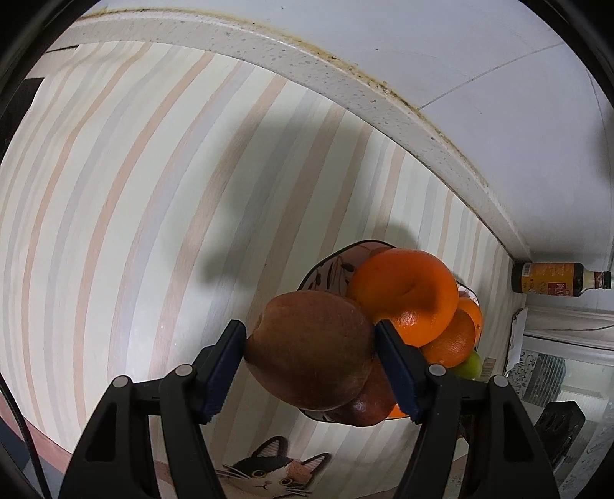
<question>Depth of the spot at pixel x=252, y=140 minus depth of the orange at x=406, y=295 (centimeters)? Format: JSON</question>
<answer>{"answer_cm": 3.9}</answer>
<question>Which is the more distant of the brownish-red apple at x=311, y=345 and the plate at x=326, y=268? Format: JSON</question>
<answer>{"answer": "plate"}</answer>
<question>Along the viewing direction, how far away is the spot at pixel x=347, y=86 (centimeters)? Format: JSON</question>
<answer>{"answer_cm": 16.8}</answer>
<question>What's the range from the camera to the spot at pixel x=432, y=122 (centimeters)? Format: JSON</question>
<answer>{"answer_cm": 18.4}</answer>
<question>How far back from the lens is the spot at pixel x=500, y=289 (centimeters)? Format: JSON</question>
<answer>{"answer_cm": 32.1}</answer>
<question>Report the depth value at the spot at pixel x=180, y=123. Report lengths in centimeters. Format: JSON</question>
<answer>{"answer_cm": 14.5}</answer>
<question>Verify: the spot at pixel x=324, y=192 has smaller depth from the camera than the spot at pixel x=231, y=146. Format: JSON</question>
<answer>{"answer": false}</answer>
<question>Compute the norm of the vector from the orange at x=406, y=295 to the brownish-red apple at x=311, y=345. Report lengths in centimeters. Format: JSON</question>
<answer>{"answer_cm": 6.9}</answer>
